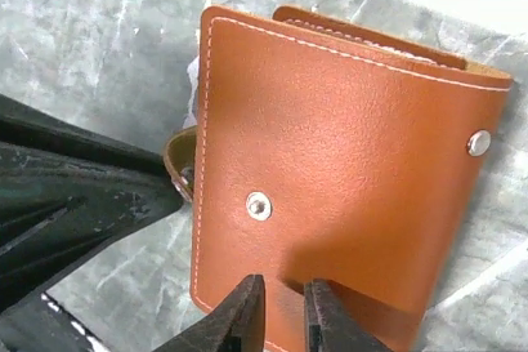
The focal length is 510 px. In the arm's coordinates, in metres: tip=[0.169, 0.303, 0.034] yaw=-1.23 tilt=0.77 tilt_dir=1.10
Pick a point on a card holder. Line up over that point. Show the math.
Card holder: at (344, 134)
Going straight down, the gripper lands at: (304, 275)
Offset right in the picture ≈ 0.013 m
Offset up in the picture ≈ 0.044 m
Picture right, in the arm's axes = (cos(yaw), sin(yaw)) = (cos(-1.23), sin(-1.23)) = (0.334, -0.942)
Picture up, in the arm's axes = (-sin(yaw), cos(yaw)) = (0.942, 0.334)
Move = offset right * picture right + offset up * picture up = 0.013 * (0.334, -0.942) + 0.044 * (0.942, 0.334) = (0.046, 0.002) m
Goal = tip + move = (0.169, 0.303) + (0.046, 0.002) = (0.215, 0.305) m
Length of the move = sqrt(0.046^2 + 0.002^2) = 0.046 m
Lined up before the move (within 0.02 m)? 0.046 >= 0.02, so no
